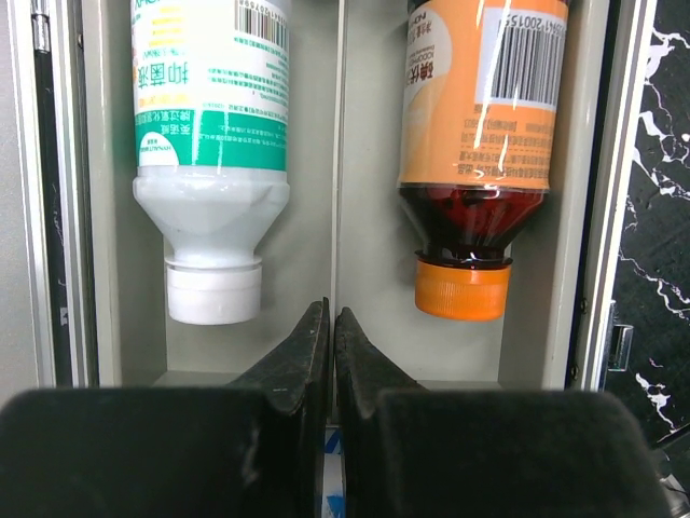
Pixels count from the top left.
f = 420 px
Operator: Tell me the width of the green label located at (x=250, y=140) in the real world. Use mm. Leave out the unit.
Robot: 14
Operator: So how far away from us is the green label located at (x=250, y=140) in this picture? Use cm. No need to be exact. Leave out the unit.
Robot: 12
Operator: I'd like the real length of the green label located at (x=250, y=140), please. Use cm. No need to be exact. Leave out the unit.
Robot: 4
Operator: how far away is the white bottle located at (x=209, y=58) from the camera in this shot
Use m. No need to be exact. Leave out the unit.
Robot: 0.11
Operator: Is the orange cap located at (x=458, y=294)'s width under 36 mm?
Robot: yep
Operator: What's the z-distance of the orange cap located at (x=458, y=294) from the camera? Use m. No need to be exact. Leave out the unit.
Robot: 0.13
